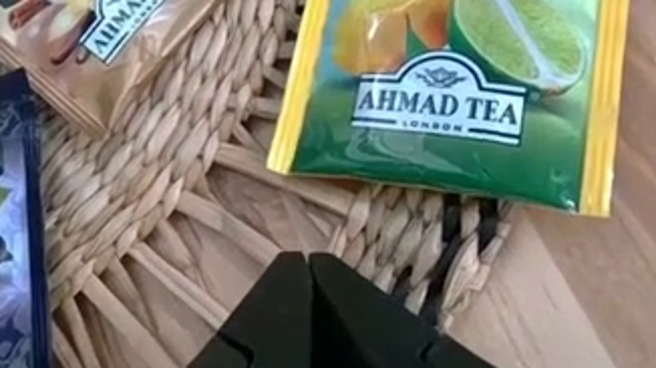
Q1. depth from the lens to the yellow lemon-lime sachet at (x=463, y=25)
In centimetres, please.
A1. 13.4 centimetres

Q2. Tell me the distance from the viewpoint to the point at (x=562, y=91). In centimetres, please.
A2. 12.7 centimetres

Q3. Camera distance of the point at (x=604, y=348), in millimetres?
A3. 121 millimetres

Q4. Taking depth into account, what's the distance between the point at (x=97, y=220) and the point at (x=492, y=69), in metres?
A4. 0.091 metres

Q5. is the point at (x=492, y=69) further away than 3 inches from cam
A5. yes

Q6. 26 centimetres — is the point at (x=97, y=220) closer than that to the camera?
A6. yes

